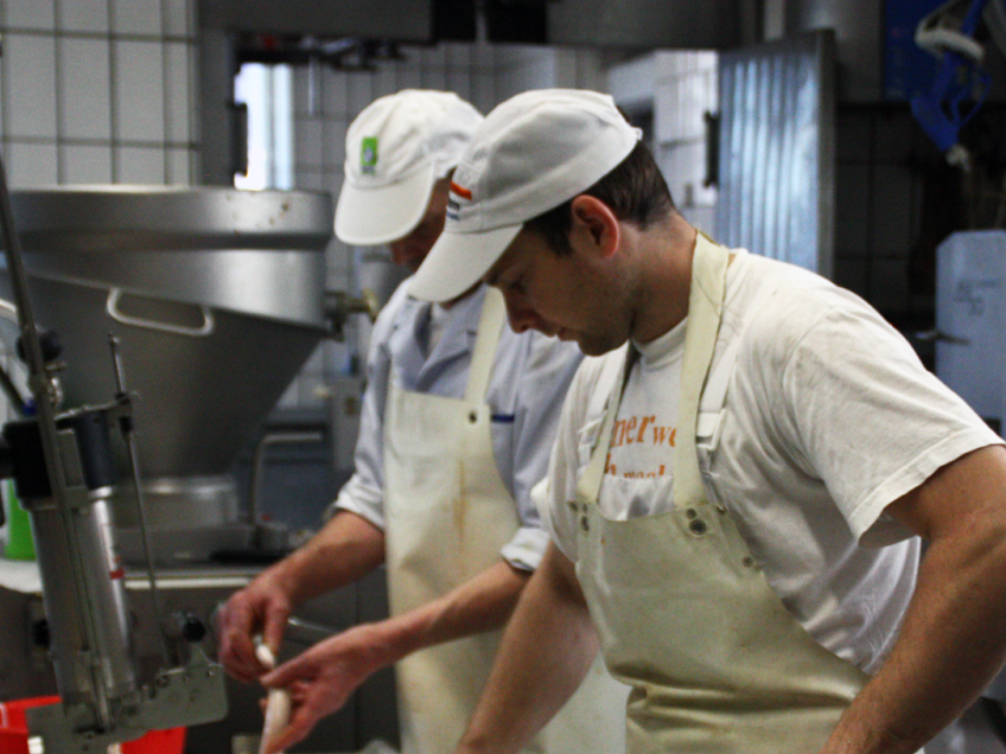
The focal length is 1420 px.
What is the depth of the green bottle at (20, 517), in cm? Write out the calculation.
Edge pixels: (12, 480), (12, 559)
True size ≈ 13.8 cm
Apparent size = 559 - 480 = 79 px
Distance from the camera = focal length * true size / apparent size = 1420 * 13.8 / 79 = 248.1 cm
